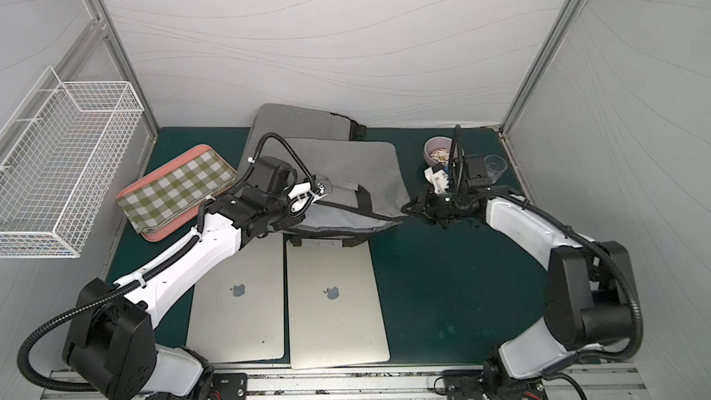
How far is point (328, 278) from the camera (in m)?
0.91
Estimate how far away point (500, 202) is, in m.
0.64
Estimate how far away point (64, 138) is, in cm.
77.5
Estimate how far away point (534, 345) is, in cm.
57.6
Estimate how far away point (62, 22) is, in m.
0.85
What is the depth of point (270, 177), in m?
0.63
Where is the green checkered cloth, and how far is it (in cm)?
(152, 205), 104.1 cm
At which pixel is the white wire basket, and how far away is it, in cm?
(38, 188), 69.7 cm
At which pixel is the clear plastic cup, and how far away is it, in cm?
(493, 164), 109.7 cm
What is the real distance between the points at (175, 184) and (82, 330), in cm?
68.1
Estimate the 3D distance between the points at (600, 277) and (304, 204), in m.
0.47
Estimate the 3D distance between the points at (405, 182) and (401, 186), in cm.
2.2
